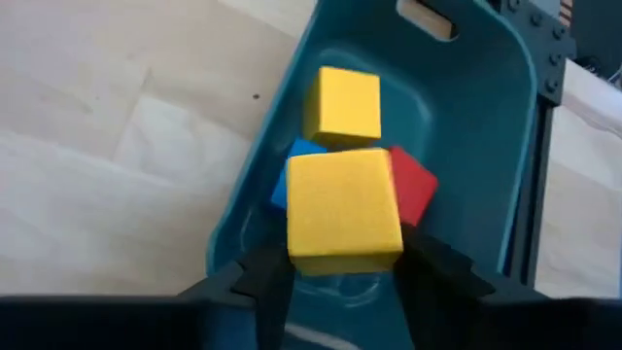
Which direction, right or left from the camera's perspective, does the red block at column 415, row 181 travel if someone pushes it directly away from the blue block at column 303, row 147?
right
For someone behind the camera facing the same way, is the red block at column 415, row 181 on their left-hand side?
no
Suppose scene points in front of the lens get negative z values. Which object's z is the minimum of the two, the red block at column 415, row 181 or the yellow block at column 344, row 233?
the red block
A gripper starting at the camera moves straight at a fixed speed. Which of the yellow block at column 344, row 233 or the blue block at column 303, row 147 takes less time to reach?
the yellow block
